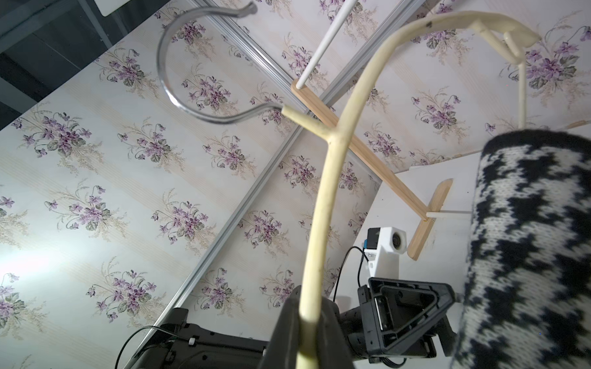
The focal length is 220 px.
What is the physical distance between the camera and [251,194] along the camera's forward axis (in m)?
0.696

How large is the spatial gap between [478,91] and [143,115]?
0.875 metres

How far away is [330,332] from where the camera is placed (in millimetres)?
73

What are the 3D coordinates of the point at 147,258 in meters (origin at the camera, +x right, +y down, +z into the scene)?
(-0.401, 0.186, 0.609)

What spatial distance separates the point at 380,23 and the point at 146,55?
0.665 metres

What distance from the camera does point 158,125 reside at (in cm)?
66.3

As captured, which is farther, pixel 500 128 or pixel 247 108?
pixel 247 108

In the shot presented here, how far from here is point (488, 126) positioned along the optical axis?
0.532 m

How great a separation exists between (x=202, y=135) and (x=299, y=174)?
0.342m

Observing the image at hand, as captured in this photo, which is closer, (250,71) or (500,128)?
(500,128)

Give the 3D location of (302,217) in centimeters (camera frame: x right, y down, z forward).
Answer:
(2.5, 10.8, 78.5)

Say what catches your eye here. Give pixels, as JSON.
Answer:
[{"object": "hanger", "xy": [325, 199]}]

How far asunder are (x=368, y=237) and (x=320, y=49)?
0.282 meters

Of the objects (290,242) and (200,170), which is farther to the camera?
(290,242)

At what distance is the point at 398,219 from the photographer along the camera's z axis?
0.662m

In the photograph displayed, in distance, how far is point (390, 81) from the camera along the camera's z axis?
61.0cm

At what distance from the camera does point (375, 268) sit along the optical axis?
0.293 meters

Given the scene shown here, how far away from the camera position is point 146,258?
60.9 cm
